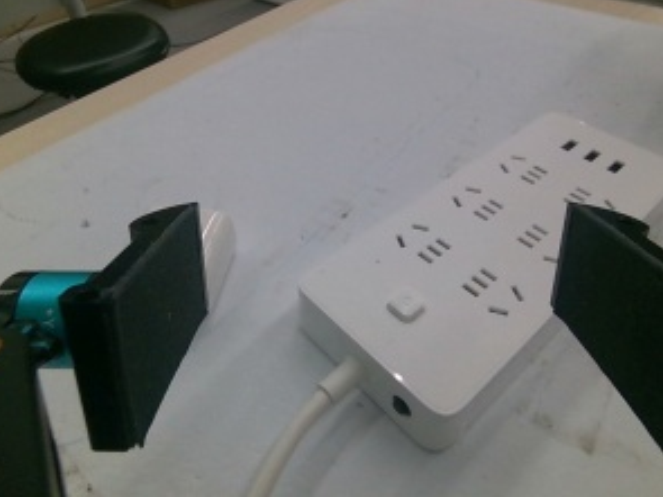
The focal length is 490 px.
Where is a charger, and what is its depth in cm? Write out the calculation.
Position in the image: (219, 252)
Edge pixels: (219, 212), (219, 297)
Size in the image = 297 - 212 = 85 px
True size ≈ 4.3 cm
Depth = focal length * true size / size in the image = 490 * 4.3 / 85 = 24.8 cm
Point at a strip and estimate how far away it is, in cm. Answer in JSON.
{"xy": [488, 261], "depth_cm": 21.9}
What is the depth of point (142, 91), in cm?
42.0
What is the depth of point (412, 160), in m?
0.324
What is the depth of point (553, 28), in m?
0.490
